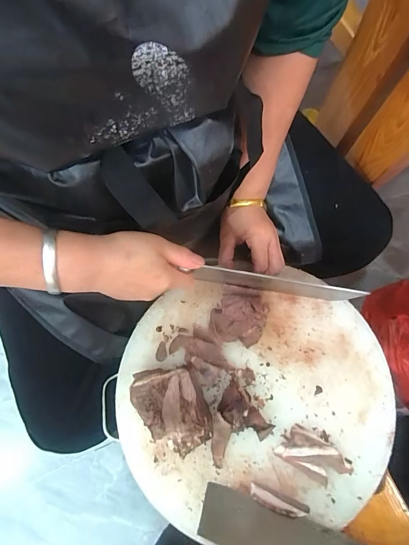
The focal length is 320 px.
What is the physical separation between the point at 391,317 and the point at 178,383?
64.2 centimetres

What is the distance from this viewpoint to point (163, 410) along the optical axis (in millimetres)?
392

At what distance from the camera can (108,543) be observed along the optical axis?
77.4 centimetres

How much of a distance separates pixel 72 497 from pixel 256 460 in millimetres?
632

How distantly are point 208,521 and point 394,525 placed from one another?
27.0cm

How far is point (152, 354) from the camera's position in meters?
0.436

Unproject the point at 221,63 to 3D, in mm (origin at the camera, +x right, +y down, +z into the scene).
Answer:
(10, -122, 188)

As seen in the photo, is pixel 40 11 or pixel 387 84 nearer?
pixel 40 11

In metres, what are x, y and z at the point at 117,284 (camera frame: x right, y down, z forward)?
(-0.084, 0.011, 0.310)

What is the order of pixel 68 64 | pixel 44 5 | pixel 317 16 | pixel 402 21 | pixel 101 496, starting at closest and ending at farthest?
1. pixel 44 5
2. pixel 68 64
3. pixel 317 16
4. pixel 402 21
5. pixel 101 496

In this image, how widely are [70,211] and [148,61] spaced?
0.191m

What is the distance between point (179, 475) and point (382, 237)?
1.482 feet

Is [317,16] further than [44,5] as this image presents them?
Yes

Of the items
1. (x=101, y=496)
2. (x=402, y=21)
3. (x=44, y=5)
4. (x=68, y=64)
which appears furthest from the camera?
(x=101, y=496)

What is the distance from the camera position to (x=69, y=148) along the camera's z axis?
0.630ft

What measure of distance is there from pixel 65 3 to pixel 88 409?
1.390 ft

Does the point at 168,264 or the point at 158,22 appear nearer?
the point at 158,22

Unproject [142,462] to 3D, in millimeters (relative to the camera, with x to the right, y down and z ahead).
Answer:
(-78, 241, 407)

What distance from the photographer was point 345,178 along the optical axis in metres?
0.493

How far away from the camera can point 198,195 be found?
329 millimetres

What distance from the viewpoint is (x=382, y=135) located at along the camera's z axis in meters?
0.450

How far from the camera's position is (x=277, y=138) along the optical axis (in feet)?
1.200

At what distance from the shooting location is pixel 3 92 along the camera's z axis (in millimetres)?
152
